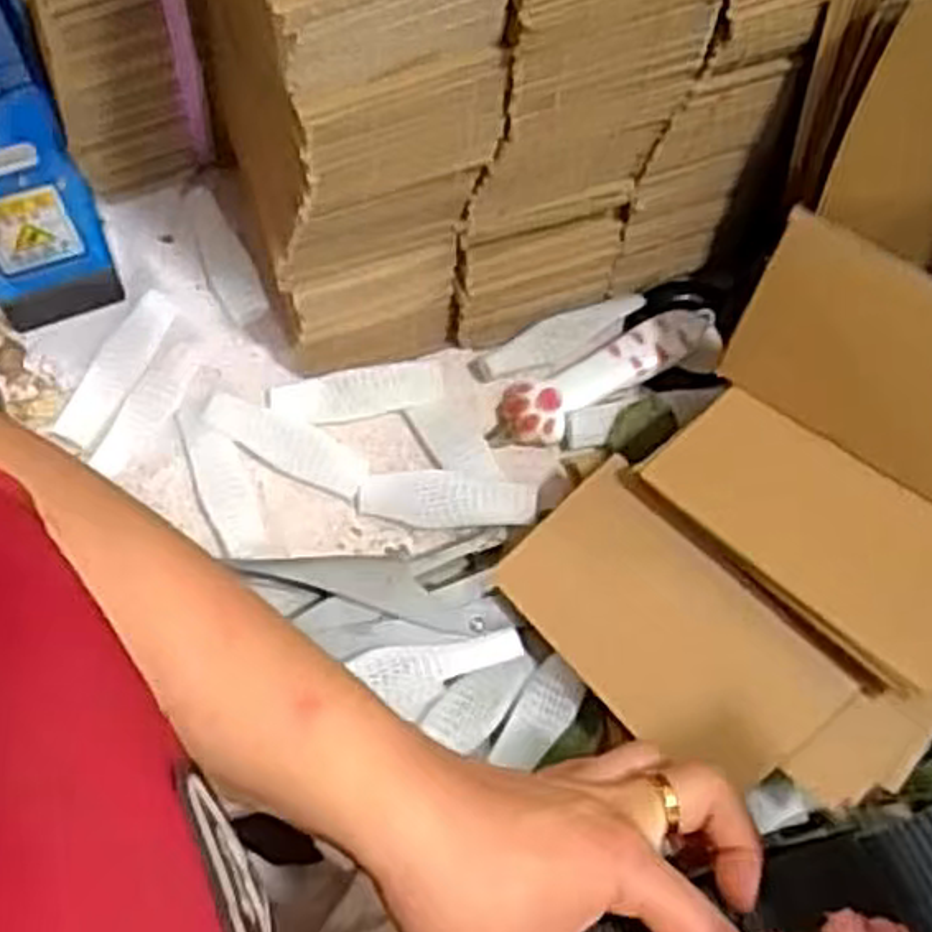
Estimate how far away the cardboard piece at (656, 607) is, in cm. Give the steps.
Opposite edges: (532, 529), (787, 768)
Real size across the view: about 14.7 cm
Size in the image = sqrt((787 - 532)^2 + (768 - 529)^2) = 349 px
Focal length: about 1110 px
Distance from the camera = focal length * real size / size in the image = 1110 * 14.7 / 349 = 46.8 cm
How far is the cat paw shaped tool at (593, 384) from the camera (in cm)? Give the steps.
Opposite edges: (494, 433), (714, 327)
Real size across the view: about 12.3 cm
Size in the image = sqrt((714 - 494)^2 + (433 - 327)^2) = 244 px
Distance from the camera = focal length * real size / size in the image = 1110 * 12.3 / 244 = 56.0 cm
